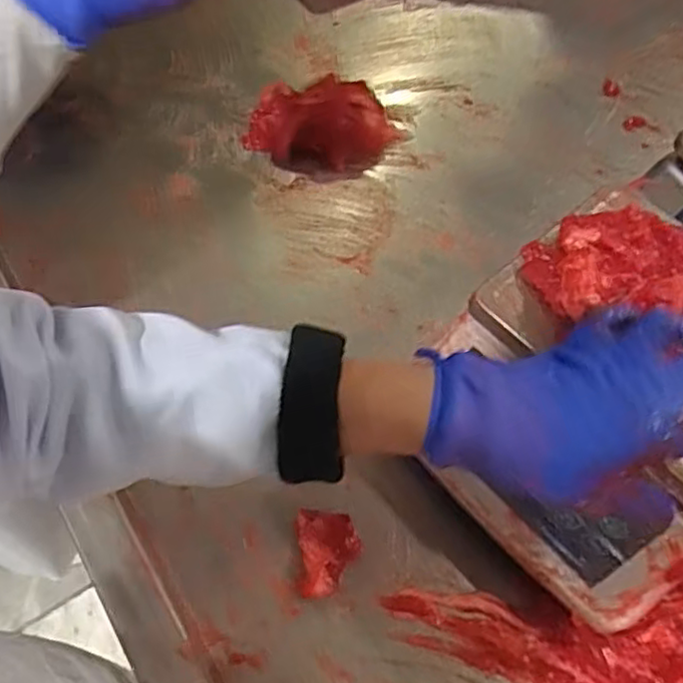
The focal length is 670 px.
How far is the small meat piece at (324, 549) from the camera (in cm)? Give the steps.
Edges: (316, 510), (316, 599)
Physical size ~ 6.7 cm
Size in pixels = 599 - 510 = 89 px
Depth = focal length * physical size / size in pixels = 670 * 6.7 / 89 = 50.4 cm
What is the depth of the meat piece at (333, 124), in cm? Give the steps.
Edges: (248, 119), (404, 132)
Physical size ~ 16.8 cm
Size in pixels = sqrt((404 - 248)**2 + (132 - 119)**2) = 157 px
Depth = focal length * physical size / size in pixels = 670 * 16.8 / 157 = 71.7 cm
